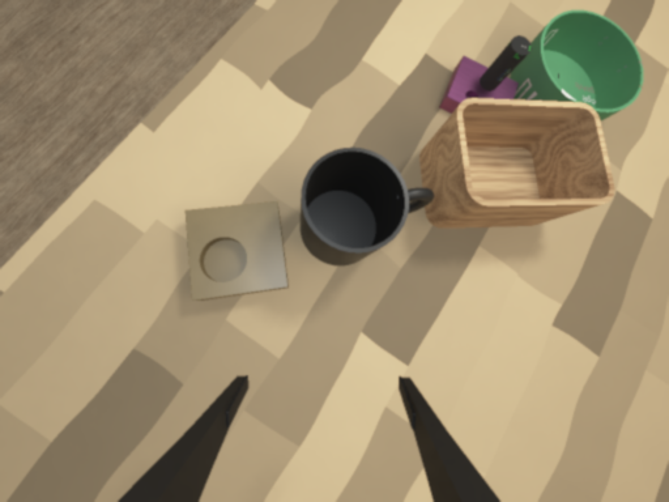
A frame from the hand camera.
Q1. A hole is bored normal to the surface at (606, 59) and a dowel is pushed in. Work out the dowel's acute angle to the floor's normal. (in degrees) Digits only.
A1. 87

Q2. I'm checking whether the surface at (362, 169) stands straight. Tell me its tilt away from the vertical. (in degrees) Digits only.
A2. 0

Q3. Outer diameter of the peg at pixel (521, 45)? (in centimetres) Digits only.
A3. 2.1

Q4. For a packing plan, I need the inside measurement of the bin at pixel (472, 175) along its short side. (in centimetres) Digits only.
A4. 8.5

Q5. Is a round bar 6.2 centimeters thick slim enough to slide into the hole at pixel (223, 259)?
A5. nope

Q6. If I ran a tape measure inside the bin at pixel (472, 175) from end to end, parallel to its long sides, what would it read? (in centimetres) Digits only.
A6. 12.8

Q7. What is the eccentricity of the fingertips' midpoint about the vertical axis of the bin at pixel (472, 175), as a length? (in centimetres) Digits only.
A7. 24.8

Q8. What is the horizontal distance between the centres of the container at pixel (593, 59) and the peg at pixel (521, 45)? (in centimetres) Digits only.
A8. 10.0

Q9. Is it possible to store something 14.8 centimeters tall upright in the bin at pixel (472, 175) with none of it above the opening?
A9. nope

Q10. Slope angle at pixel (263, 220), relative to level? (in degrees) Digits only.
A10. 0

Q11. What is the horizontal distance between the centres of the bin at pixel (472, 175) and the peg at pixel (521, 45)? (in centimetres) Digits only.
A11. 11.2

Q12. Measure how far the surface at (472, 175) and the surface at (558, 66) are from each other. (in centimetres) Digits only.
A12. 19.7

